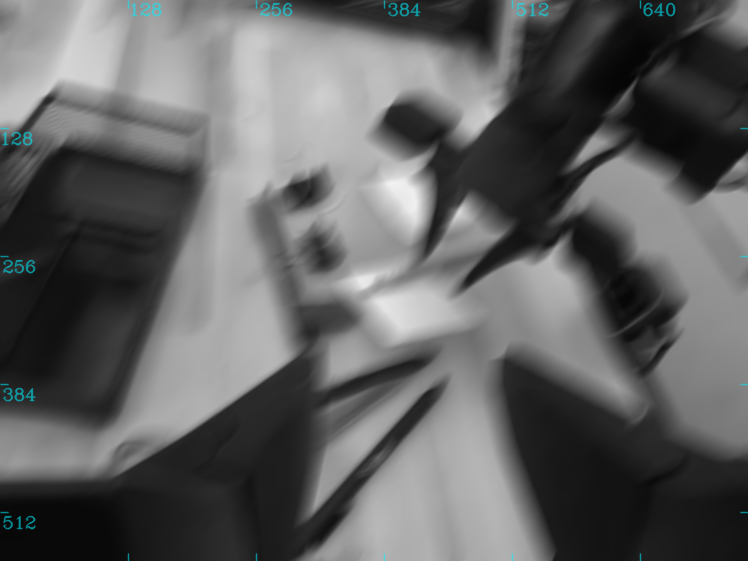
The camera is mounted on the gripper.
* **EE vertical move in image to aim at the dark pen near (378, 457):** down
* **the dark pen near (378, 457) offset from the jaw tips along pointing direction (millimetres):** 147
